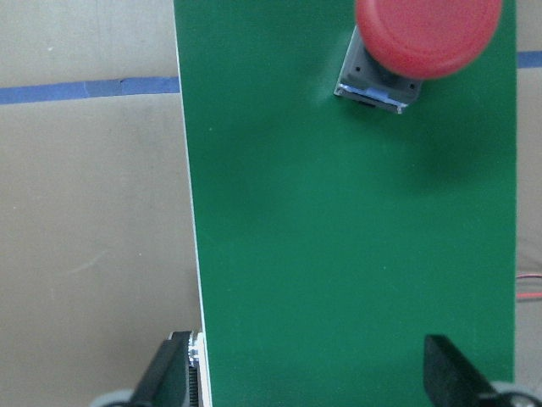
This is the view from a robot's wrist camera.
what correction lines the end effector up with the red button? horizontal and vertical right by 3.3 cm / up by 11.1 cm
